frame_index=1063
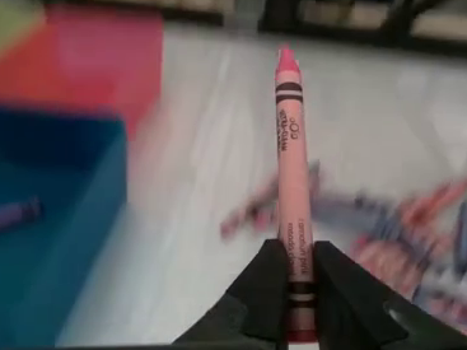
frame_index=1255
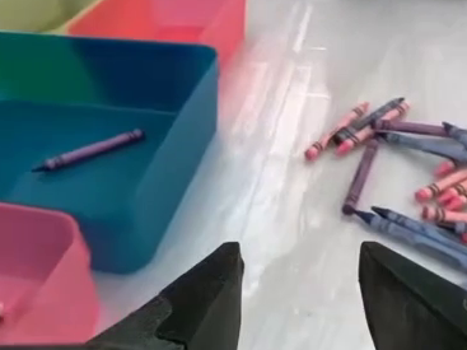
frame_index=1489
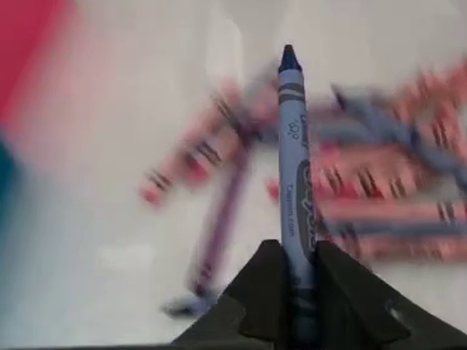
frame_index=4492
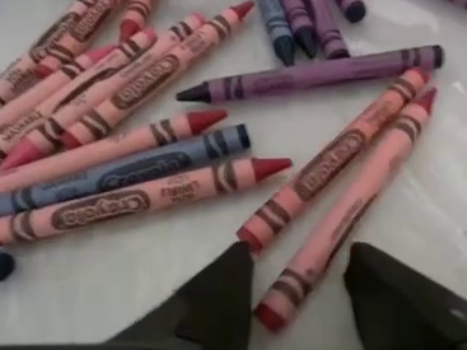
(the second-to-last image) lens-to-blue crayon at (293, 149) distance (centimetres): 12.5
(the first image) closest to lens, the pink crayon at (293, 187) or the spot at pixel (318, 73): pink crayon at (293, 187)
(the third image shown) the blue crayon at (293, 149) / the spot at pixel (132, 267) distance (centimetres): 13.1
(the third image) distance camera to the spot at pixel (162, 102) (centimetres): 29.1
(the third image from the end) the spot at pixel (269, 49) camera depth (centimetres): 49.2
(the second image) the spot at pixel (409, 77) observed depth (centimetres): 42.6
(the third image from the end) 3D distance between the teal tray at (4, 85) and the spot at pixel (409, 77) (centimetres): 41.5
